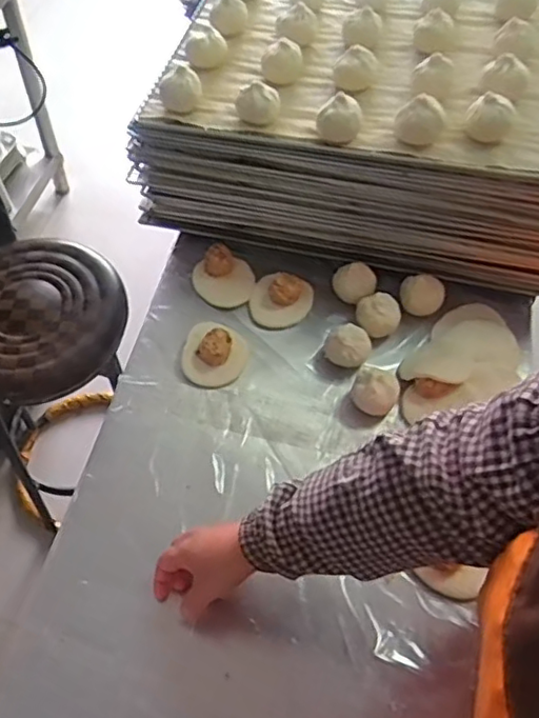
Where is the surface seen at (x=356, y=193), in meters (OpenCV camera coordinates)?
(0.106, -0.209, 0.805)

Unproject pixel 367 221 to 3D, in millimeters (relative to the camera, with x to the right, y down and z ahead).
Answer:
(124, -179, 836)

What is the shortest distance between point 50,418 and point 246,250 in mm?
856

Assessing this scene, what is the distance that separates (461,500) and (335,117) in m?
0.493

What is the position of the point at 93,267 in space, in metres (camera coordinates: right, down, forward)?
(-0.305, -0.157, 1.056)

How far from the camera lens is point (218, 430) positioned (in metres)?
0.740

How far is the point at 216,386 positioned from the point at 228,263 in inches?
7.26

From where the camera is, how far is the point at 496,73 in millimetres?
813

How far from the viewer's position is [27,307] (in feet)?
3.254

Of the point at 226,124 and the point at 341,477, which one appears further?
the point at 226,124

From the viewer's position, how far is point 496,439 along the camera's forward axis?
0.387 metres

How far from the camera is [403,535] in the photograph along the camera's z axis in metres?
0.464

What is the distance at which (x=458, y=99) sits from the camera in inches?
32.70

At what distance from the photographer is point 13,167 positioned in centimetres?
189.3

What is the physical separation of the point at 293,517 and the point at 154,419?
0.280 m

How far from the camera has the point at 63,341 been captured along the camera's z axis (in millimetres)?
953

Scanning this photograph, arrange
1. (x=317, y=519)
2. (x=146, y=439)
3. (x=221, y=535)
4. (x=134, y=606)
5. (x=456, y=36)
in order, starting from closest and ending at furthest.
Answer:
(x=317, y=519), (x=221, y=535), (x=134, y=606), (x=146, y=439), (x=456, y=36)

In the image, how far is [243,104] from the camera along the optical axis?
0.767 meters

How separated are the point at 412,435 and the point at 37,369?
649 mm

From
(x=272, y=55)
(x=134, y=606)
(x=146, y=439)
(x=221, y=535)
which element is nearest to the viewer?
(x=221, y=535)

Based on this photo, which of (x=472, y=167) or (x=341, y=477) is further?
(x=472, y=167)

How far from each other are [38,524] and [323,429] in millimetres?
914
